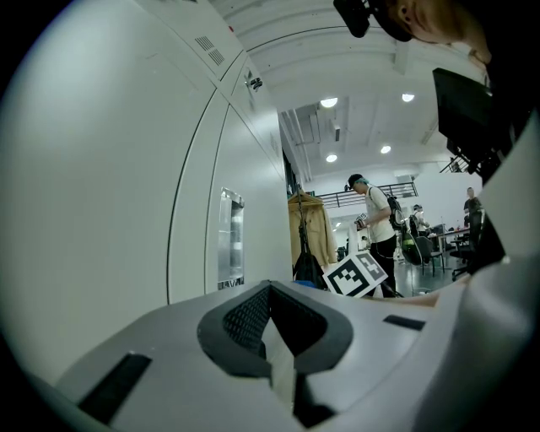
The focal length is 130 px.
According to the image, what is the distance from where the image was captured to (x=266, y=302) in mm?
95

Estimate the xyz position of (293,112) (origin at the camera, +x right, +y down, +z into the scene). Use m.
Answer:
(0.728, -3.151, 3.153)

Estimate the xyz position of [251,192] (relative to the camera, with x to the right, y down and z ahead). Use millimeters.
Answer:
(-27, -37, 187)

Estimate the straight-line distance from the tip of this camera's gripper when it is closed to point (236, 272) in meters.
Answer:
0.047

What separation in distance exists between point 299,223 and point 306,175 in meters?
5.077

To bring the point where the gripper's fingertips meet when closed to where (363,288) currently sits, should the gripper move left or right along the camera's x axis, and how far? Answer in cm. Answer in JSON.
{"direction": "right", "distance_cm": 13.0}

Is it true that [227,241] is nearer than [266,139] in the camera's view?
Yes

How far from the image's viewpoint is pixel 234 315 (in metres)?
0.063

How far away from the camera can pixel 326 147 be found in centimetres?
436.9

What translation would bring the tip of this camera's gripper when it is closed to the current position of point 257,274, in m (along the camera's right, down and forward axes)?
(-0.024, 0.027, 0.059)

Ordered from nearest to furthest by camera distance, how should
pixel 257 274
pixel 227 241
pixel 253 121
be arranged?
pixel 227 241, pixel 257 274, pixel 253 121

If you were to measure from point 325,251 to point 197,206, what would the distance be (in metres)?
1.273

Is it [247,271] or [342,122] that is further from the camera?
[342,122]

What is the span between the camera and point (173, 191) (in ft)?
0.254

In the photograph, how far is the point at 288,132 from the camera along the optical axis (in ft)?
12.318

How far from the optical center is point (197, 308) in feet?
0.199

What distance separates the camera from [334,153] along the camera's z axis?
4.579 meters

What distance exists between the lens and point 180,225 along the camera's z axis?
8.0 centimetres

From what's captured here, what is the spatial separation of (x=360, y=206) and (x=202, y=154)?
6.372 metres

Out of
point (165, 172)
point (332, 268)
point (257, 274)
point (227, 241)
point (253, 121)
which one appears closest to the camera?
point (165, 172)

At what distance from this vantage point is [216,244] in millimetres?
110

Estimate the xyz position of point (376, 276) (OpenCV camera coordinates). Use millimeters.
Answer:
(165, 90, 150)

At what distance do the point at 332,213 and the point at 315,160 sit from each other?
2.440 meters

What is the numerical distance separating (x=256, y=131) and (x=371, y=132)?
572.0 cm

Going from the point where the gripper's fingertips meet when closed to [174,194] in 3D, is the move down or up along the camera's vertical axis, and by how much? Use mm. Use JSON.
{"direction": "up", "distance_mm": 70}

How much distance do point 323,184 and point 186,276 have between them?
6339 mm

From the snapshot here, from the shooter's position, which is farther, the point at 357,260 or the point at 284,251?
the point at 284,251
